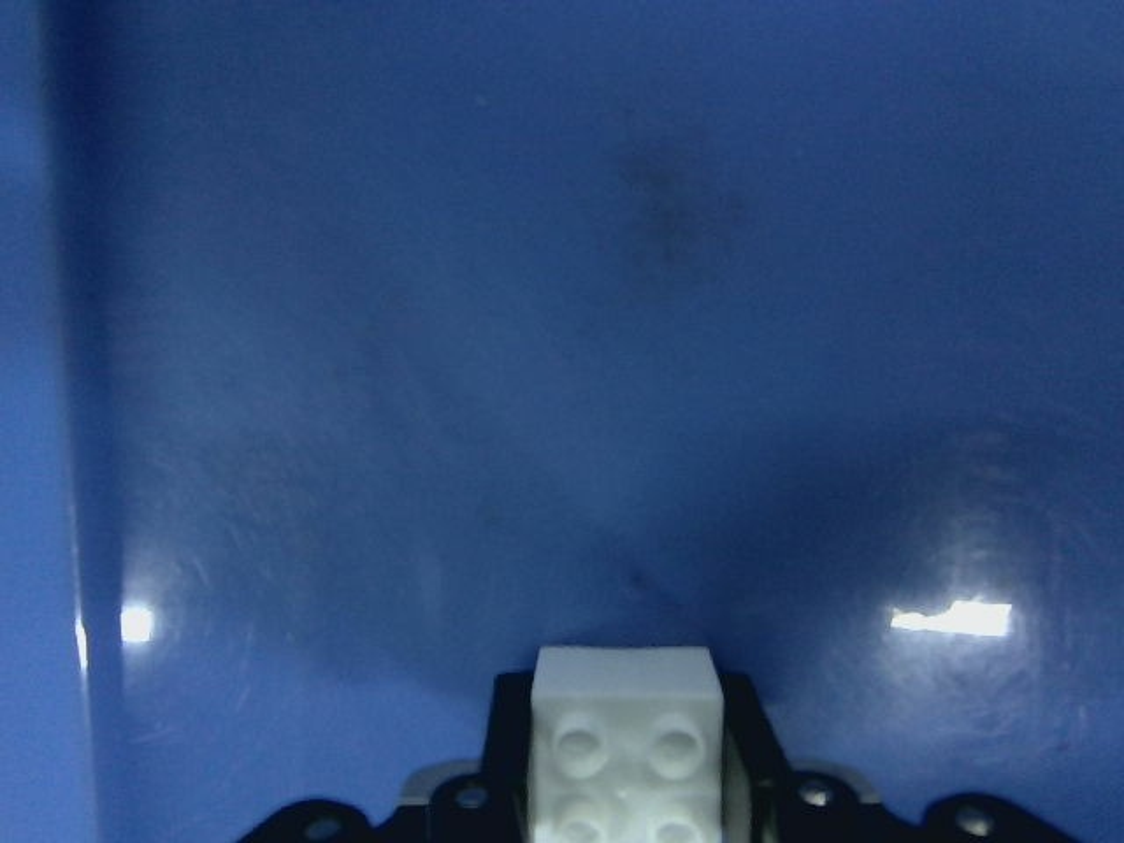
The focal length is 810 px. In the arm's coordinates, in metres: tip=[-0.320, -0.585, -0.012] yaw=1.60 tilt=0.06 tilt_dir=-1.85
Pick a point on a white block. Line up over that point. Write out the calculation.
White block: pixel (627, 738)
Going straight down, the gripper lands at: (629, 716)
Error right in the image ≈ -0.001 m
Error up in the image ≈ 0.010 m (measured in the arm's xy plane; from this camera angle, the point appears below the landing spot)
Image right, in the arm's axes = (cos(yaw), sin(yaw)) = (cos(1.60), sin(1.60)) = (-0.029, 1.000)
Image up, in the arm's axes = (-sin(yaw), cos(yaw)) = (-1.000, -0.029)
Move = error right × image right + error up × image up = -0.001 × (-0.029, 1.000) + 0.010 × (-1.000, -0.029) = (-0.010, -0.001) m
Goal = tip + move = (-0.320, -0.585) + (-0.010, -0.001) = (-0.330, -0.586) m
Length of the move = √((-0.010)² + (-0.001)²) = 0.010 m
Already lined up (within 0.02 m)? 0.010 < 0.02, so yes
